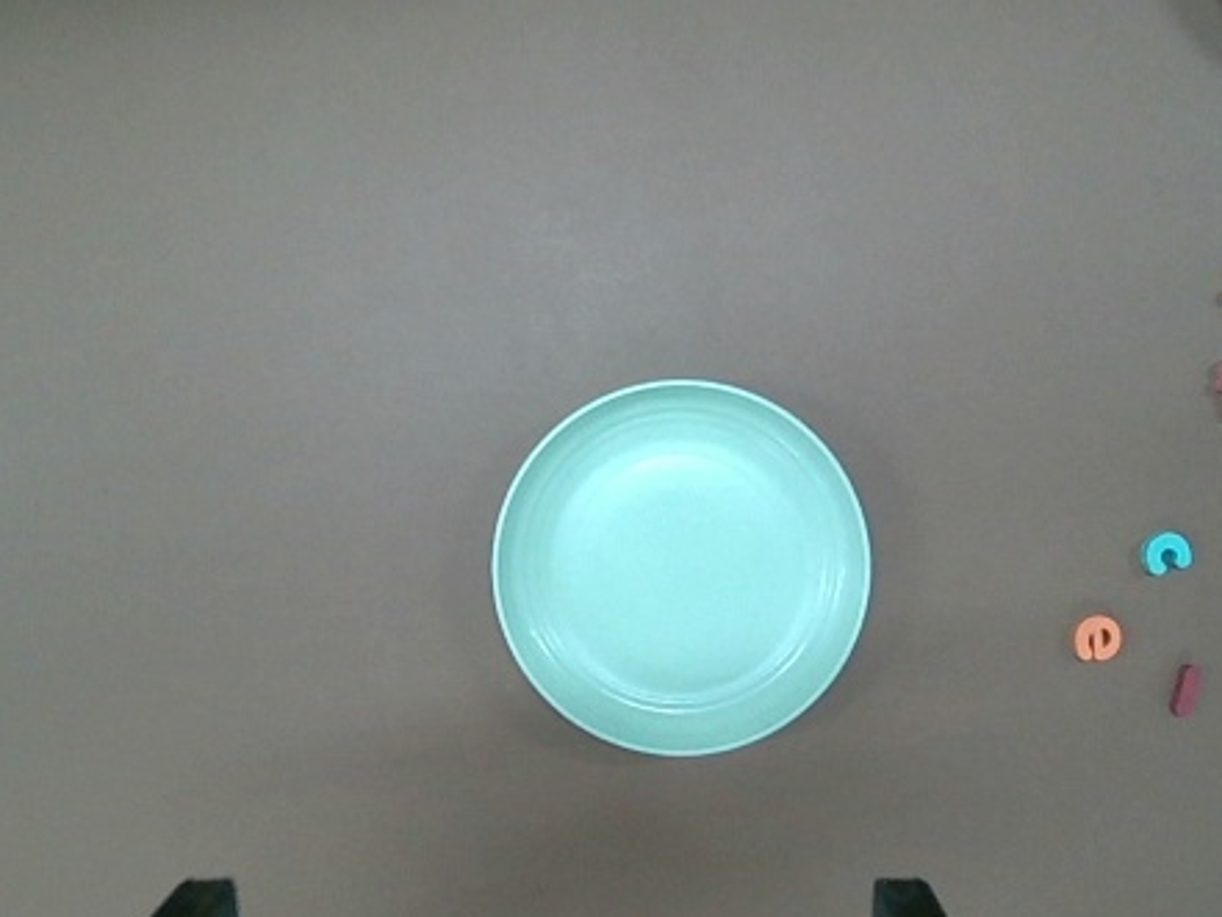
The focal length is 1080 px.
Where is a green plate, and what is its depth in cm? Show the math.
Pixel: (683, 541)
Edge pixels: (494, 567), (868, 567)
Size in the image = 868 - 494 = 374 px
Actual size: about 19.5 cm
Distance = focal length * actual size / size in the image = 1080 * 19.5 / 374 = 56.3 cm
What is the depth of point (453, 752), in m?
0.589
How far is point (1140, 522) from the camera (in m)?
0.586
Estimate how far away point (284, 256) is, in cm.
57.5
